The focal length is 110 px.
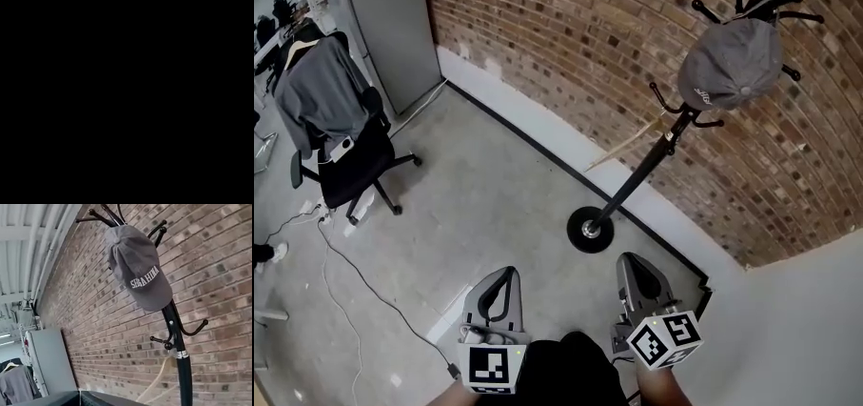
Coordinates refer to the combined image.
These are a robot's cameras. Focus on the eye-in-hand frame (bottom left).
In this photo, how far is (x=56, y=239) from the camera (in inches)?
53.87

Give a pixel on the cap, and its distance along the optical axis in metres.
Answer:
(138,269), 0.321 metres

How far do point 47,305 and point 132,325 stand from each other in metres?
2.21

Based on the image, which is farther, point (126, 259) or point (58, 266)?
point (58, 266)

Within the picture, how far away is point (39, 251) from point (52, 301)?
38.52 inches

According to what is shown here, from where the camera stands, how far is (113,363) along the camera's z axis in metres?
1.05

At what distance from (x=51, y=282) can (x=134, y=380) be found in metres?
2.15

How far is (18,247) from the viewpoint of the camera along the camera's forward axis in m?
1.37

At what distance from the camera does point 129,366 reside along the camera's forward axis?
939 mm

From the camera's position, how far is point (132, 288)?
359 millimetres

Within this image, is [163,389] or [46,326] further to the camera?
[46,326]

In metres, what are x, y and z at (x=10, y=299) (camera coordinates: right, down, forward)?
(-2.975, -0.346, 2.071)

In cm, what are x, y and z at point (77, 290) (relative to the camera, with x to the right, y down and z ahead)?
(-58.4, -20.0, 136.5)

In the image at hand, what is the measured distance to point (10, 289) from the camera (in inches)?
78.86

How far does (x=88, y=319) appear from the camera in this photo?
1267mm

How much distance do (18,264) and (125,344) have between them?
8.142ft

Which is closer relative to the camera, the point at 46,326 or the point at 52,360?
the point at 52,360

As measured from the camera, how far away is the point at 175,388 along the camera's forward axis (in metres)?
0.70
